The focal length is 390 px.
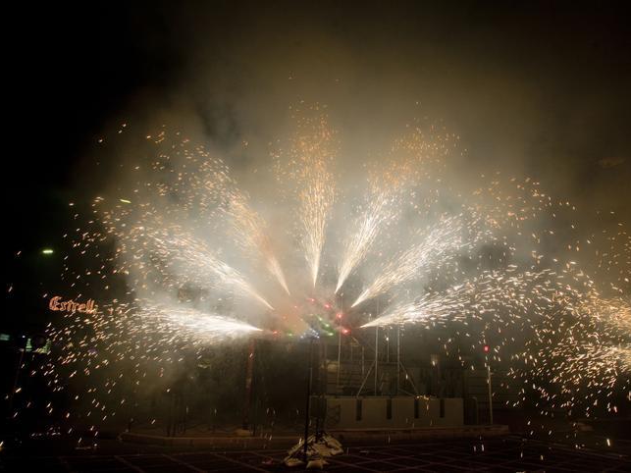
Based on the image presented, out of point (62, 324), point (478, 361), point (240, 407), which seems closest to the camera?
point (240, 407)

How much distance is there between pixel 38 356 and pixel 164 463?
9504 mm

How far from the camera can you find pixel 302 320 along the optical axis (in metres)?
15.7

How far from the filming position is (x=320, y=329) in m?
10.4

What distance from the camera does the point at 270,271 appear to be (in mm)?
16304

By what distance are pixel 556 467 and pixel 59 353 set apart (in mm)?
16781

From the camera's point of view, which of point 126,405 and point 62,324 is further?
point 62,324

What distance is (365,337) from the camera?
18.4 m

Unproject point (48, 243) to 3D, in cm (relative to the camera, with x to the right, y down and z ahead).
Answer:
(-1219, 35, 1792)

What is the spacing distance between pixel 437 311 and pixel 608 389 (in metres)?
11.8

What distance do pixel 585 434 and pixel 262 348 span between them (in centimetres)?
1424

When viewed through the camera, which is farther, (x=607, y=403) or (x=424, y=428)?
(x=607, y=403)

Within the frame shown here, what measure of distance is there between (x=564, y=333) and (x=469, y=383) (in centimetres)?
893

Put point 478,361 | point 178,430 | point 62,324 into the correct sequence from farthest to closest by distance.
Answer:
point 478,361 → point 62,324 → point 178,430

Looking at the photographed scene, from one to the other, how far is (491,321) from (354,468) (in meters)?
20.9

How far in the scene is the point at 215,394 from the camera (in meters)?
13.6

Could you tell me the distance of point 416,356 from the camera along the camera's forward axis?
2126cm

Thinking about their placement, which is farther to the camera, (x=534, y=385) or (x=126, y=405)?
(x=534, y=385)

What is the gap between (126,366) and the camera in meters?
14.1

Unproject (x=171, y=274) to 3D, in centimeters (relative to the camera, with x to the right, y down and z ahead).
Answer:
(-583, 154, 1589)

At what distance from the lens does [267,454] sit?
9546 millimetres

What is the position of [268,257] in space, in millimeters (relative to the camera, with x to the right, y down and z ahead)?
(-1914, 873, 15992)

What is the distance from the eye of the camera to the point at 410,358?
21044 mm
